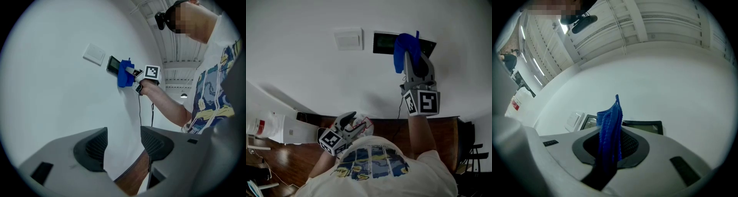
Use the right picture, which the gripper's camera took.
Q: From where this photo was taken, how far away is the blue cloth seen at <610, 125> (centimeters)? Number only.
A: 8.1
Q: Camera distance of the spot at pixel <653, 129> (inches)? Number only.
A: 3.3
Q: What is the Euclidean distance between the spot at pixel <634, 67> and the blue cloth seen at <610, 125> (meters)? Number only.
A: 0.342
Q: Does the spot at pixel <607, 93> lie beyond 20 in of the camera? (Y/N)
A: N
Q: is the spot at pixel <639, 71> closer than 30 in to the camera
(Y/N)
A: Y
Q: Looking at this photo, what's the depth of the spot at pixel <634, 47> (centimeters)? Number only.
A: 69.0
